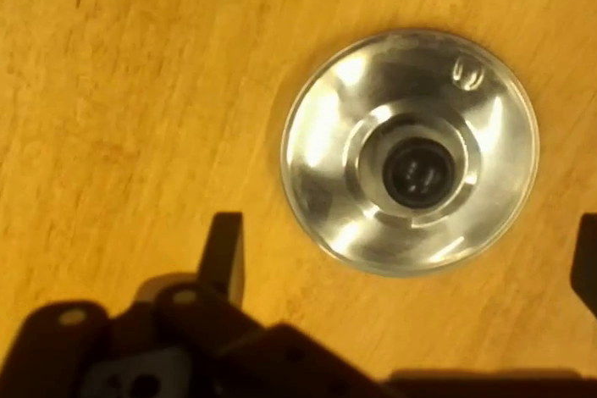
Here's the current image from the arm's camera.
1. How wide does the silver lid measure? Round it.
around 9 cm
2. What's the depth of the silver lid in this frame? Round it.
around 21 cm
